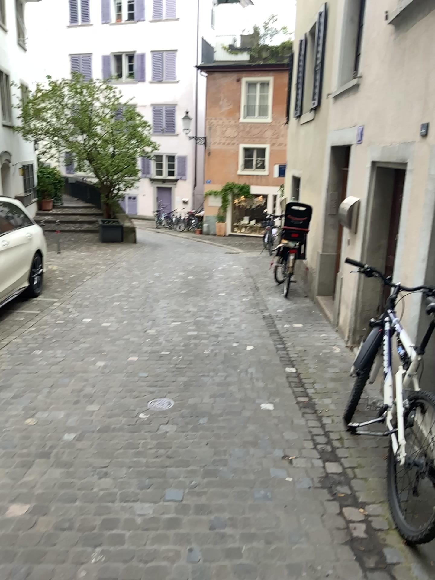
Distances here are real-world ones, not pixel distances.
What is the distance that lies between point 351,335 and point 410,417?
230 centimetres

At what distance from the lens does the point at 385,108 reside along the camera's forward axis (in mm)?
3674

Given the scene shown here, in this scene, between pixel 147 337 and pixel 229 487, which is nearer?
pixel 229 487

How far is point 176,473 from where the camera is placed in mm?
2619

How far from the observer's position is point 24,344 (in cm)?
467

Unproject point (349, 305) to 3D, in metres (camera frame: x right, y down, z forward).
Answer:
(1.32, 0.22, 4.80)

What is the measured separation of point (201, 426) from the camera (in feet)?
10.4

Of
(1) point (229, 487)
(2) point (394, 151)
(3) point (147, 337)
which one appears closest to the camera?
(1) point (229, 487)

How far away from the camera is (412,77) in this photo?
3.50 m

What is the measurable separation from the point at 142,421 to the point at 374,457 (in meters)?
1.46

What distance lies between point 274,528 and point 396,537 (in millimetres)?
542

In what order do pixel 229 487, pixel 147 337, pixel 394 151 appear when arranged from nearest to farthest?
pixel 229 487 < pixel 394 151 < pixel 147 337

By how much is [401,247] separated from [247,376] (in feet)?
5.52

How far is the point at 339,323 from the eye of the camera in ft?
16.3

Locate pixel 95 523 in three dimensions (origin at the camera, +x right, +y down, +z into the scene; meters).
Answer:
(-0.56, 1.10, 2.22)

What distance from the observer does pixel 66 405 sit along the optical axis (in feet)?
11.2

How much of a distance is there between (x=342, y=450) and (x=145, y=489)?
118 cm

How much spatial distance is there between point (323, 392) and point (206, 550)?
6.15ft

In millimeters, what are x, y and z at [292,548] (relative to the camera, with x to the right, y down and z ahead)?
(325, 1138, 2070)

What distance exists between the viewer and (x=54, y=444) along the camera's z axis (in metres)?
2.91

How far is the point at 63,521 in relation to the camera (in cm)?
223
